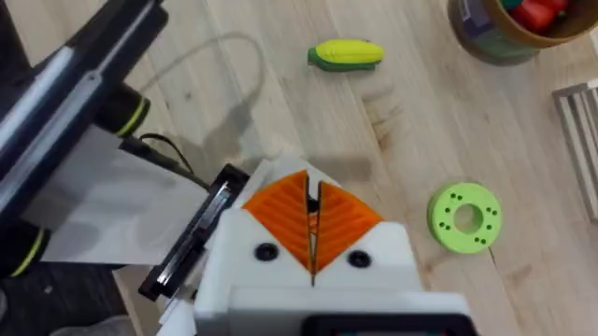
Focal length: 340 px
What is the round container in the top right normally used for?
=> It is normally used for holding things.
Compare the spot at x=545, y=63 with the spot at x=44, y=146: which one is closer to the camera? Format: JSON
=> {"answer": "spot at x=44, y=146"}
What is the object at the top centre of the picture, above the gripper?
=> A toy corn cob
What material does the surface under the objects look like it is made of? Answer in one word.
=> Wood
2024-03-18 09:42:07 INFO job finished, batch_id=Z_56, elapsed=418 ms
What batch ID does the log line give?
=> The batch ID is Z_56.
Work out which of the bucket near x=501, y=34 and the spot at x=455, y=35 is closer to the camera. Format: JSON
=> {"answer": "bucket near x=501, y=34"}
